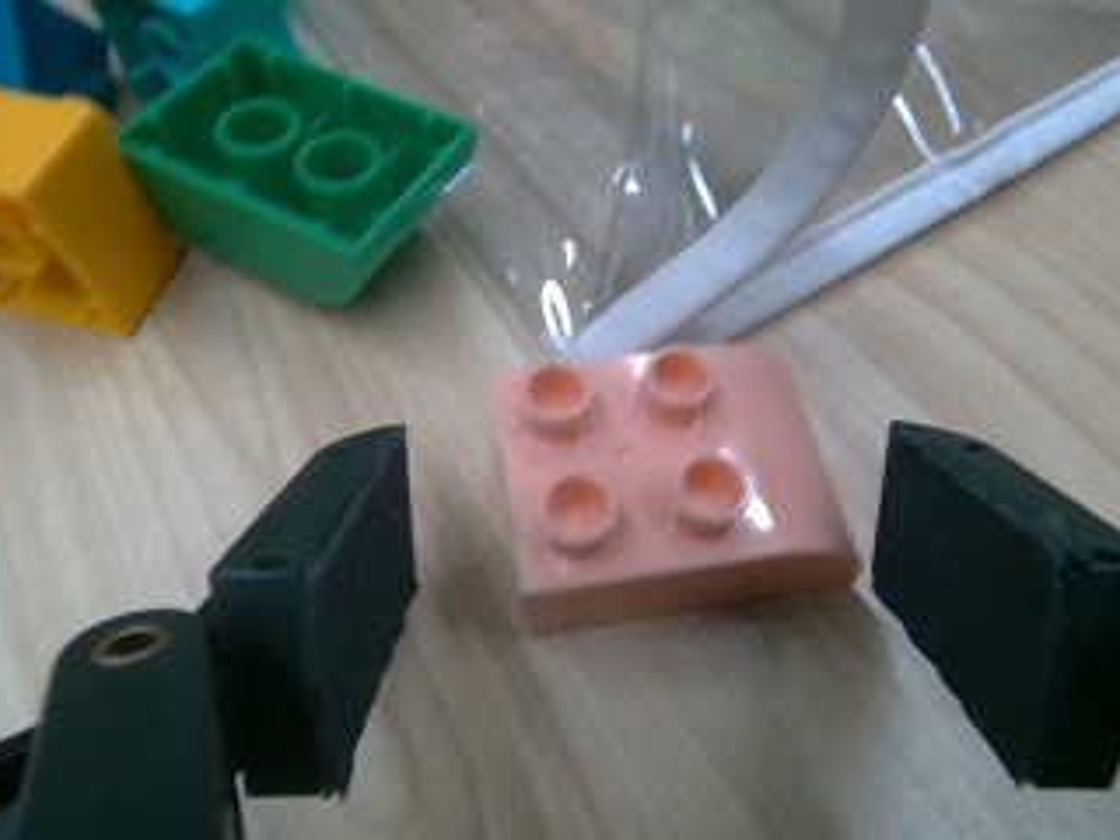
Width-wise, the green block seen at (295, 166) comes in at 0.05 m.
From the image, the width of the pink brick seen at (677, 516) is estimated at 0.04 m.
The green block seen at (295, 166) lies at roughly 0.12 m from the camera.
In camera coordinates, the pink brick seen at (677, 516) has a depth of 0.09 m.
